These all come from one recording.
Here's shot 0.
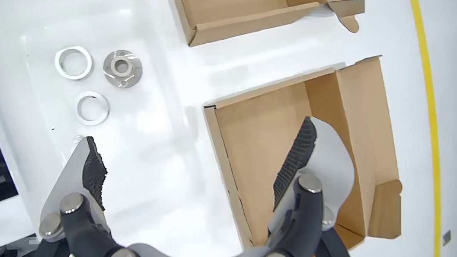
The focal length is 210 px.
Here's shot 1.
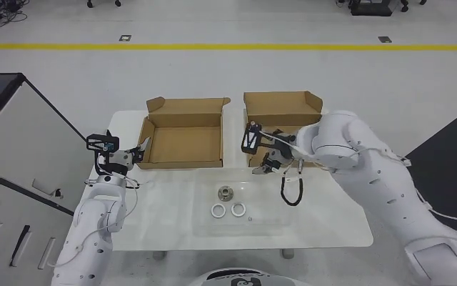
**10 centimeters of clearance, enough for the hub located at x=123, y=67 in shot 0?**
Yep.

